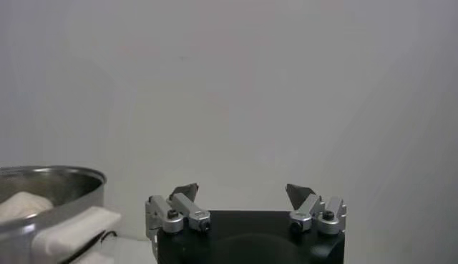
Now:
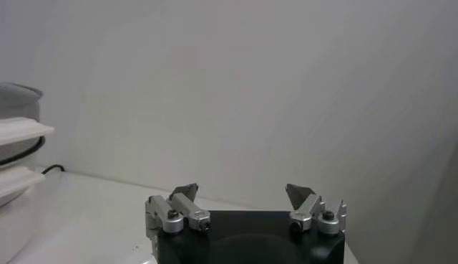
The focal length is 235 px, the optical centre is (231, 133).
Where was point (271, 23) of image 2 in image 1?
[301, 82]
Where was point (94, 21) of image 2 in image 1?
[140, 99]
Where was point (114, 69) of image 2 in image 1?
[159, 138]
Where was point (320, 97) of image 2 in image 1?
[361, 146]
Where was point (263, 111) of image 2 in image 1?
[304, 165]
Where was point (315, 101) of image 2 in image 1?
[357, 150]
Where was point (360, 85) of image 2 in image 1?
[401, 130]
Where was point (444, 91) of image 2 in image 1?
out of view
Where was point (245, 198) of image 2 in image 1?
hidden
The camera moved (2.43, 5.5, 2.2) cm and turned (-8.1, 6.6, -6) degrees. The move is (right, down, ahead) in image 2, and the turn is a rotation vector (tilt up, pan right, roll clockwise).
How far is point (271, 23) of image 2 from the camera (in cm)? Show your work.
In image 1: (301, 82)
Lens distortion: small
Corrected for the turn = (301, 82) rotated by (8.1, -6.6, 6) degrees = (281, 54)
Shift in y = 54 - 23 = 31 px
Pixels from centre = 54 - 133 = -79 px
Depth = (focal length · move down - pixels from centre · move ahead) / shift = (235 · 5.5 - (-79) · 2.2) / 31 = (1292.5 - (-173.8)) / 31 = 1466.3 / 31 = 47.3 cm
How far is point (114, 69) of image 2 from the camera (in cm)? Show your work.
In image 1: (159, 138)
Lens distortion: small
Corrected for the turn = (159, 138) rotated by (8.1, -6.6, 6) degrees = (129, 95)
Shift in y = 95 - 69 = 26 px
Pixels from centre = 95 - 133 = -38 px
Depth = (focal length · move down - pixels from centre · move ahead) / shift = (235 · 5.5 - (-38) · 2.2) / 26 = (1292.5 - (-83.6)) / 26 = 1376.1 / 26 = 52.9 cm
